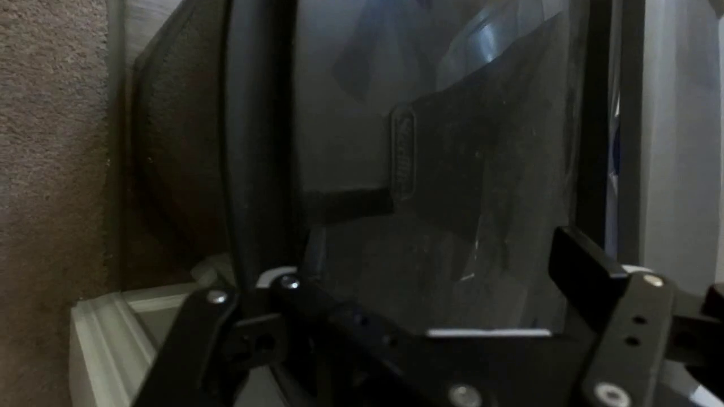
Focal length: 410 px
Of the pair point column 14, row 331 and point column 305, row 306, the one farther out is point column 14, row 331.
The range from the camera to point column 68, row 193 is 59.1 centimetres.
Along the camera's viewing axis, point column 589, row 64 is 40.3 centimetres out.
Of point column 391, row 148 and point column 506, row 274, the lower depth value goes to point column 391, row 148.
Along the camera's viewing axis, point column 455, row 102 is 20.9 centimetres out.
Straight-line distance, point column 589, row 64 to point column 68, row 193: 67.7 centimetres.
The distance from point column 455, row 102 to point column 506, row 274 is 11.4 centimetres.
